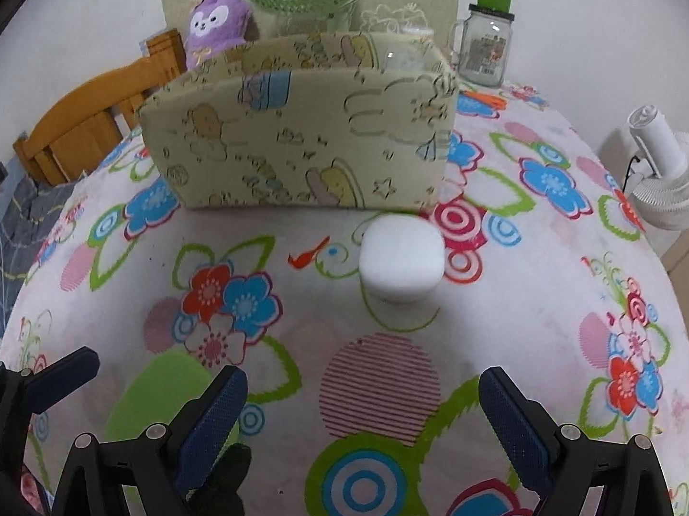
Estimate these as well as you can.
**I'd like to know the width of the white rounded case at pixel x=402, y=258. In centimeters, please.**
5 cm

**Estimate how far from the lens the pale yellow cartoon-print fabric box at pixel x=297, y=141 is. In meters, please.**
0.15 m

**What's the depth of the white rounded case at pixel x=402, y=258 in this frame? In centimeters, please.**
15 cm

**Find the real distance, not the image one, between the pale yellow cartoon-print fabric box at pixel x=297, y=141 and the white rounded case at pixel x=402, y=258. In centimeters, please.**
9 cm

